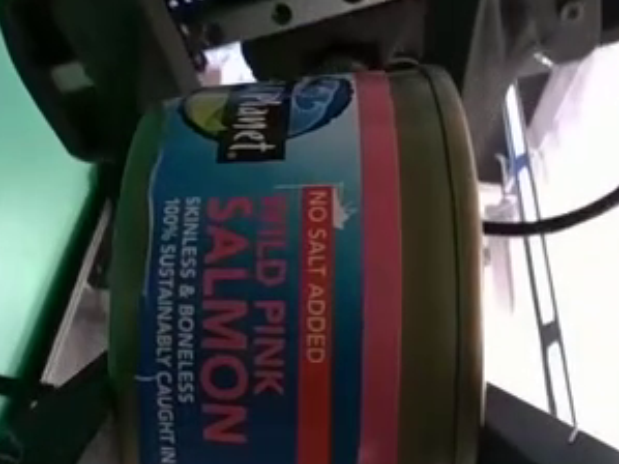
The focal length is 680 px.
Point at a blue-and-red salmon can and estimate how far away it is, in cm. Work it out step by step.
Pixel: (295, 320)
Opposite edges: (112, 332), (478, 327)
Apparent size = √((478 - 112)² + (332 - 327)²) = 366 px
Real size ≈ 4.4 cm
Depth = focal length × real size / apparent size = 680 × 4.4 / 366 = 8.2 cm
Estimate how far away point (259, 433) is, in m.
0.08
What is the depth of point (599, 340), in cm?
314.4
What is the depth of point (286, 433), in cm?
8.2
